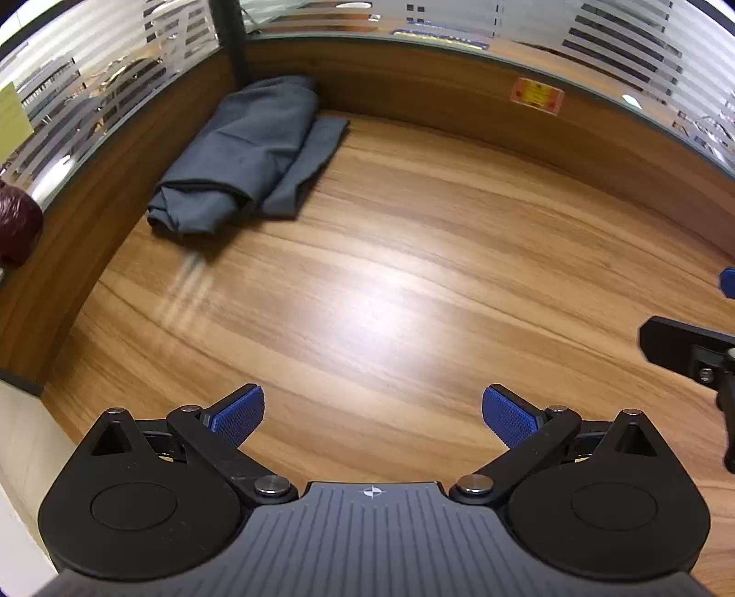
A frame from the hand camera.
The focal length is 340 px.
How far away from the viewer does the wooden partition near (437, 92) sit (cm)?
42.4 centimetres
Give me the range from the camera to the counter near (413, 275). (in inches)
14.6 inches
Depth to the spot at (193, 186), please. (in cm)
35.2 centimetres
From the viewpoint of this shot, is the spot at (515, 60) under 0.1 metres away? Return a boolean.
False
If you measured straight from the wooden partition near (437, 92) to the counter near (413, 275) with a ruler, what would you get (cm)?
29.0 centimetres
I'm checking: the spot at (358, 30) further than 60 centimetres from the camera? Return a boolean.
False
